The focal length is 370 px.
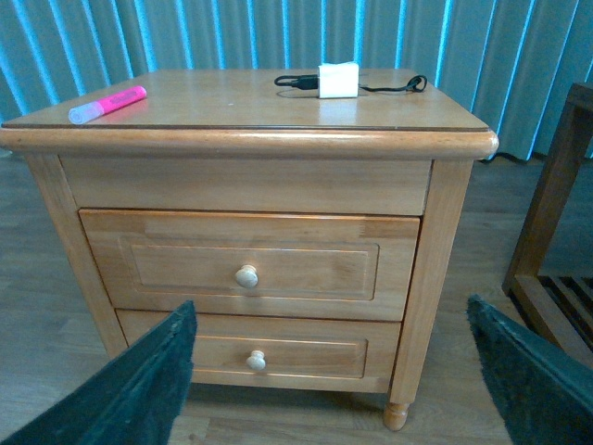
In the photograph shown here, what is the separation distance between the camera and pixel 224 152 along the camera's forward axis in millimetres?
350

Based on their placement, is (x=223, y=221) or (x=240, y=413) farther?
(x=240, y=413)

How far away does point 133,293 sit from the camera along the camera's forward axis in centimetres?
46.5

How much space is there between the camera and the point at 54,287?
0.939 metres

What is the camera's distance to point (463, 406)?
63.4 centimetres

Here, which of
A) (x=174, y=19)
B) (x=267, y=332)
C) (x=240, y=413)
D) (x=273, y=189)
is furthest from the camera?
(x=174, y=19)

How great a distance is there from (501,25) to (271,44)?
0.918 m

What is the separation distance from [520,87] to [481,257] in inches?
38.81

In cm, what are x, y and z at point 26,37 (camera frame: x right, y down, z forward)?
(-102.8, -72.1, 139.1)

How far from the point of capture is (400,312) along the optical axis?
44.8 cm

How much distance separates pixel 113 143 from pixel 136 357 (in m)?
0.330

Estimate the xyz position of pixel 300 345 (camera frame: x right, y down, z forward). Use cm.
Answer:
(0.5, 15.8, 49.3)

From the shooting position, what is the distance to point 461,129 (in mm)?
334

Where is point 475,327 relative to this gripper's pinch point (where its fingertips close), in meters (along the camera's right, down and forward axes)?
(0.040, 0.005, -0.002)

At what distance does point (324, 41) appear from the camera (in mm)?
1439

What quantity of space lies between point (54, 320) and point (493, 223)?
128.6cm

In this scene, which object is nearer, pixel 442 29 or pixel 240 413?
pixel 240 413

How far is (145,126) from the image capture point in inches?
14.02

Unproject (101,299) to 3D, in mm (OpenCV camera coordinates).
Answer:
(-254, 95, 477)

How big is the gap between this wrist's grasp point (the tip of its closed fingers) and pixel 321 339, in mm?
407

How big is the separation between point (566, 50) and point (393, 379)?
5.400ft

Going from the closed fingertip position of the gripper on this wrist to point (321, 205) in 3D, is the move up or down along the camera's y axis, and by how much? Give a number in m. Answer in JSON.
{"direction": "up", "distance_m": 0.045}

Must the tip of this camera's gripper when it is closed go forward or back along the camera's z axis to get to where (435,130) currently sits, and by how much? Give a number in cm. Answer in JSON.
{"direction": "forward", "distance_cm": 23.5}

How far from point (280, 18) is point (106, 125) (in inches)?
49.22

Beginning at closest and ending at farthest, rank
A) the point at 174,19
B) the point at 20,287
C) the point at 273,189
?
1. the point at 273,189
2. the point at 20,287
3. the point at 174,19

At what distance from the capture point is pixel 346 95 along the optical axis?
456 millimetres
